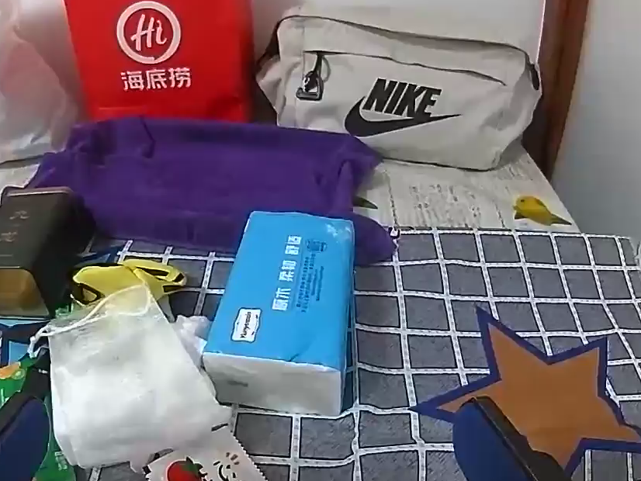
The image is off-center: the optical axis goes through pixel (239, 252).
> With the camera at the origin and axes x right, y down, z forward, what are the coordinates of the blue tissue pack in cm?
[2.3, 3.5, 30.7]
